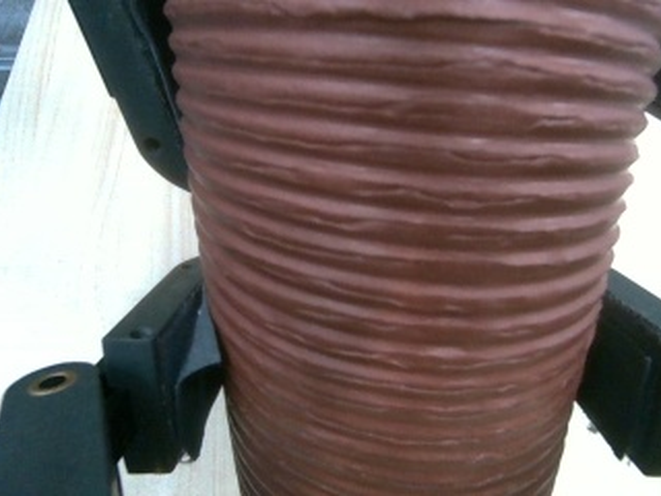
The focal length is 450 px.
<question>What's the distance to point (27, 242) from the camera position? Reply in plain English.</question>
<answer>The z-distance from the camera to point (27, 242) is 0.165 m.</answer>
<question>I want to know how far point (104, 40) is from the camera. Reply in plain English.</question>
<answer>Along the camera's viewing axis, point (104, 40) is 0.059 m out.</answer>
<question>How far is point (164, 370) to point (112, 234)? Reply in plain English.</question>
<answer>Between point (164, 370) and point (112, 234), the distance is 0.125 m.</answer>
